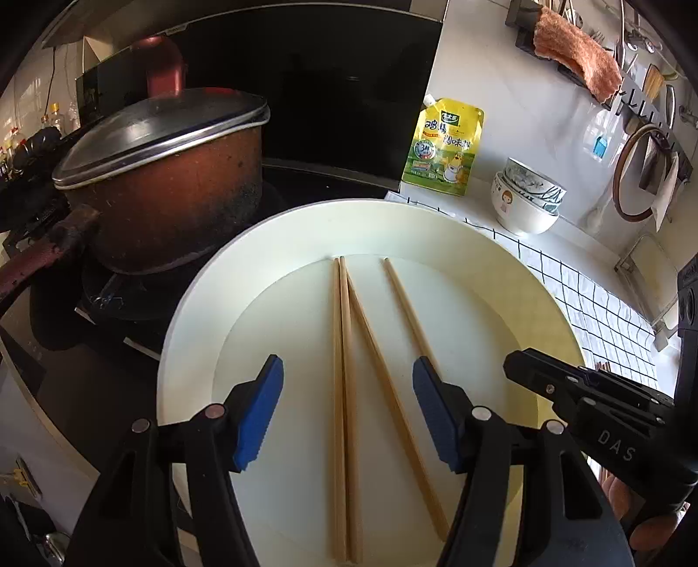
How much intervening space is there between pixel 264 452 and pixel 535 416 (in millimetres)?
214

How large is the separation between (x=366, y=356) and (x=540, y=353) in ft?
0.400

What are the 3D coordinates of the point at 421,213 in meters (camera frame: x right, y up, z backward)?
(0.065, 0.071, -0.226)

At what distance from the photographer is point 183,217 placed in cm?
14.2

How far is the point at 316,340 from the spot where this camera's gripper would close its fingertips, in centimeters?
6.6

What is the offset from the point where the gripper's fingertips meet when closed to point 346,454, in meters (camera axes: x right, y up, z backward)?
(-0.001, -0.065, -0.013)

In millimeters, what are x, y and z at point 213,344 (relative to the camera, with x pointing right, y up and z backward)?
(-91, -35, -162)

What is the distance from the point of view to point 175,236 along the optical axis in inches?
5.76

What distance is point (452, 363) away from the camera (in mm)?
197

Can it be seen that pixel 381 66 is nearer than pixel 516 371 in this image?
No

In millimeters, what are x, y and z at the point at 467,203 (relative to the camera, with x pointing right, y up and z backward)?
(217, 164, -435)

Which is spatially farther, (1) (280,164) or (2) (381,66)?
(1) (280,164)

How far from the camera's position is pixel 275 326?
0.637 ft

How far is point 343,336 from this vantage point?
193 millimetres

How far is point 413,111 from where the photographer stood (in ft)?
1.042

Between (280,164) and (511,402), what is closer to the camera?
(511,402)

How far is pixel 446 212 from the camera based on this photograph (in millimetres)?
368

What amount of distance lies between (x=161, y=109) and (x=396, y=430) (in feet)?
0.888

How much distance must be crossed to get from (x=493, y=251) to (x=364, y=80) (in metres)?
0.297

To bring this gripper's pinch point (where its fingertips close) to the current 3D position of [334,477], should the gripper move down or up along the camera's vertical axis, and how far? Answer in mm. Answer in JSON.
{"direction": "down", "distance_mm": 76}

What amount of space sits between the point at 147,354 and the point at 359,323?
18.7 cm

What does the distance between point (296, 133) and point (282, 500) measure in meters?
0.461

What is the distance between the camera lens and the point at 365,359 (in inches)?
7.32

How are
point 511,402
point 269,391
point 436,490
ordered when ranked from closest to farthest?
point 269,391 < point 436,490 < point 511,402

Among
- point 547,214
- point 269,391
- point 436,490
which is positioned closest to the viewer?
point 269,391

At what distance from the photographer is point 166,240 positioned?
14.4 cm

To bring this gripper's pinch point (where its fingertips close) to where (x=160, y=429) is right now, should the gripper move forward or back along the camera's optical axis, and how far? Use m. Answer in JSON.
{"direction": "back", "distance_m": 0.064}
